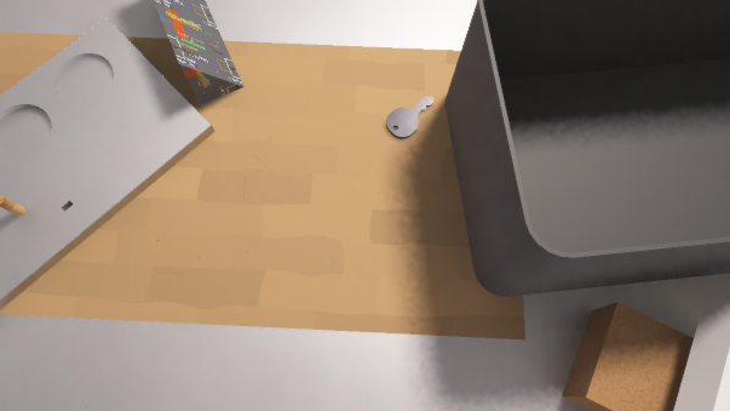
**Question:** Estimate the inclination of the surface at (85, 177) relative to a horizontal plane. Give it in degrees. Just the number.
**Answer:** 0

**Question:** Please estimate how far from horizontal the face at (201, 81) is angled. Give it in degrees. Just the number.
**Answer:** 90

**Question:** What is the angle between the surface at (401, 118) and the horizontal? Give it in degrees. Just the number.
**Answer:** 0

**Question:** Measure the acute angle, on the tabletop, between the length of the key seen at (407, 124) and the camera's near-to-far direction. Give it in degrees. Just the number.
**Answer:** 44

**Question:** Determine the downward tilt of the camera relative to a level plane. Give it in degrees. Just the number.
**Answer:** 74

